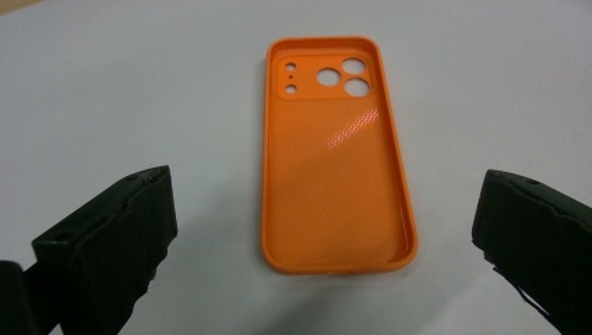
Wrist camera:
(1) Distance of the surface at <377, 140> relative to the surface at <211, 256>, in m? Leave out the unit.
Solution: 0.114
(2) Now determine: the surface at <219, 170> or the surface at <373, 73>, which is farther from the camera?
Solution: surface at <373, 73>
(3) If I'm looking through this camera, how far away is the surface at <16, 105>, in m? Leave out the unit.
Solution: 0.203
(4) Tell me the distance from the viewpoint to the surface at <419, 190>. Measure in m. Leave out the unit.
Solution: 0.168
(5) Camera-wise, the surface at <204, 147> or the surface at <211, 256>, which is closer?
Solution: surface at <211, 256>
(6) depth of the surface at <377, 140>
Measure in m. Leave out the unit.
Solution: 0.183
